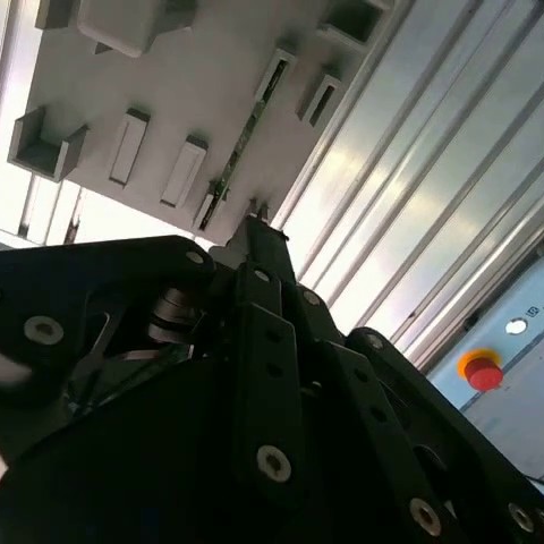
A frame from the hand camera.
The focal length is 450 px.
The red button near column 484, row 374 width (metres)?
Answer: 0.030 m.
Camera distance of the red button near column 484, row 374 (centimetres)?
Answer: 38.9 cm.
